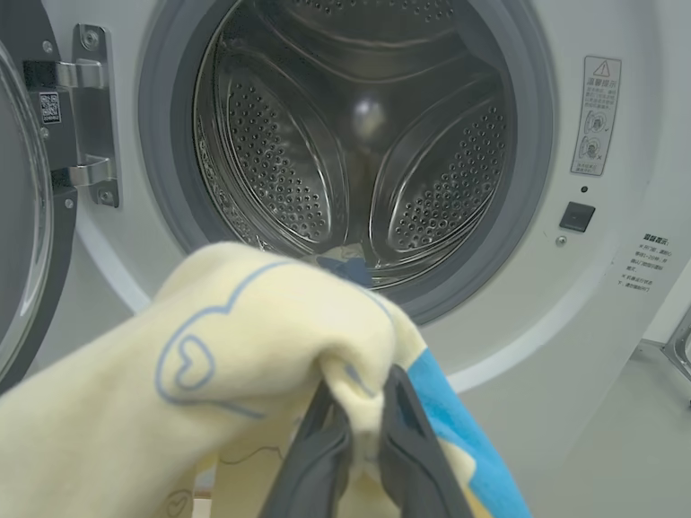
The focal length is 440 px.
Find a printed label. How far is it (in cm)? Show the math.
Pixel: (600, 68)
Edge pixels: (589, 174), (604, 57)
Apparent span = √((604 − 589)² + (174 − 57)²) = 118 px
Actual span ≈ 8.1 cm
Depth = focal length × actual span ÷ apparent span = 440 × 8.1 ÷ 118 = 30.2 cm
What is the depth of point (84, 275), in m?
0.410
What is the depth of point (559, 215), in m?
0.355
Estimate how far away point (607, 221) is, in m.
0.347
